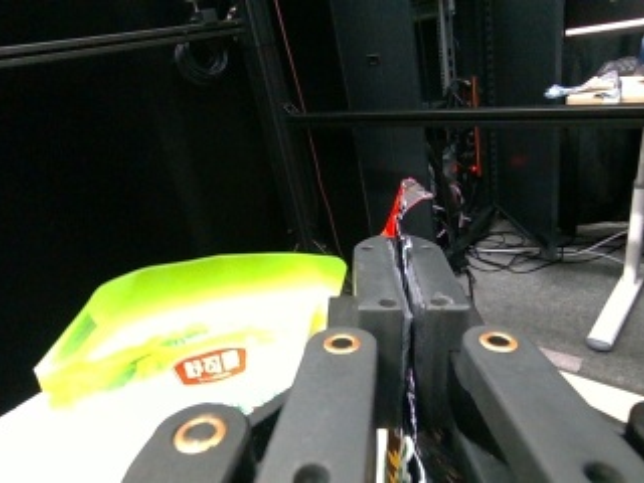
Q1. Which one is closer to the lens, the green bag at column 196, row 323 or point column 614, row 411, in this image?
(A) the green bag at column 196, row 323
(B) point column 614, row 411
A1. (A) the green bag at column 196, row 323

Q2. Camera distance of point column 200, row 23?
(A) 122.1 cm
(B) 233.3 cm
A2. (A) 122.1 cm

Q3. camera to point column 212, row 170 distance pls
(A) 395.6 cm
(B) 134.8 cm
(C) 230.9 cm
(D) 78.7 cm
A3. (B) 134.8 cm

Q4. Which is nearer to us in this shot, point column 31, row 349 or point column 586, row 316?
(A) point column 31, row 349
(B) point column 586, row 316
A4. (A) point column 31, row 349

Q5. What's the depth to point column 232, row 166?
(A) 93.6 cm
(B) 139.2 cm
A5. (B) 139.2 cm

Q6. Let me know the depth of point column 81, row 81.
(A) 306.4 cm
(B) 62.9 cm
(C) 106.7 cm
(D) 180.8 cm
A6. (C) 106.7 cm

